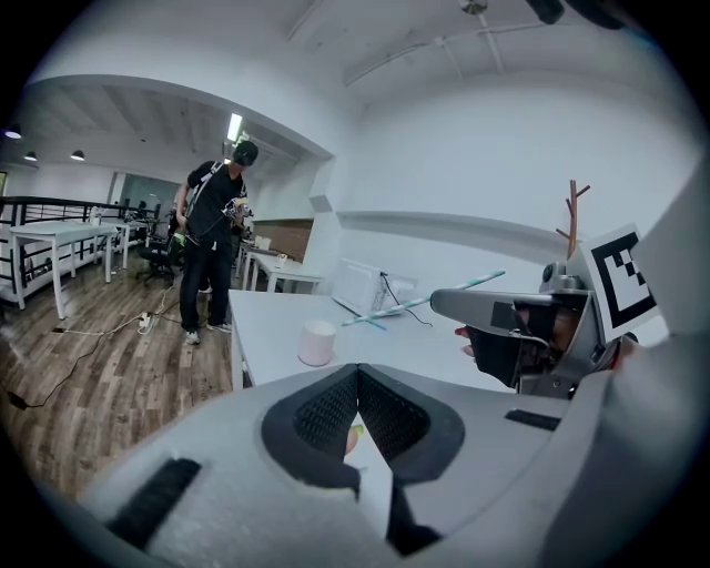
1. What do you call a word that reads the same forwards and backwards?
A palindrome
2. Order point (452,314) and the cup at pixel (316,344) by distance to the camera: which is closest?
point (452,314)
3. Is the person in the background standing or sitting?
The person is standing.
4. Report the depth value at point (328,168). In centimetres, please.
about 174.3 centimeters
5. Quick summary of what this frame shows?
A wrist-view fisheye shot of a gripper at a white table with a pale cup and a striped stick on it, a second gripper with a black-and-white marker on the right, and a person in dark clothes standing in a room with a wood-look floor.
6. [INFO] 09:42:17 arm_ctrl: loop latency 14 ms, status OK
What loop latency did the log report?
14 ms
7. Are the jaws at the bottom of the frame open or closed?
The gripper looks closed, with its jaw tips touching.
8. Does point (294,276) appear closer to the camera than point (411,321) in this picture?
no
